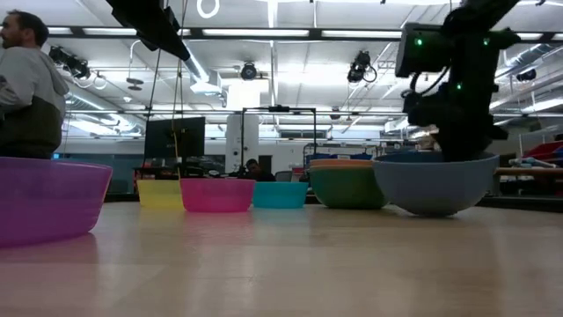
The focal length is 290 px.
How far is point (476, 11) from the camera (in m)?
0.378
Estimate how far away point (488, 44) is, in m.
0.379
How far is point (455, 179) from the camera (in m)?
0.412
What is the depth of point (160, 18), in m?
0.351
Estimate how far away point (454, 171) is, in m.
0.411
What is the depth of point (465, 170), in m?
0.411
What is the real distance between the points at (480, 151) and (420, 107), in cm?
12.0
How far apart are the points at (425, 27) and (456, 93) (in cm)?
10.6
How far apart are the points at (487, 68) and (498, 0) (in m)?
0.087
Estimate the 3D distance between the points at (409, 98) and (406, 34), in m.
0.092
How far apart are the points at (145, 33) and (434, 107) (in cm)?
36.6
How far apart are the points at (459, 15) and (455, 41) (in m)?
0.040
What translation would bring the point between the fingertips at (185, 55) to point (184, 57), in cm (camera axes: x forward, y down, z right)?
0.8, 0.1, -0.4
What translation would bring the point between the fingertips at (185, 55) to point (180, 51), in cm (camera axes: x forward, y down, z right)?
-1.2, 0.0, -0.1
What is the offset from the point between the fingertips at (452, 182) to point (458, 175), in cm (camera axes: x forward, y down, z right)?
-1.4, -1.1, 0.1
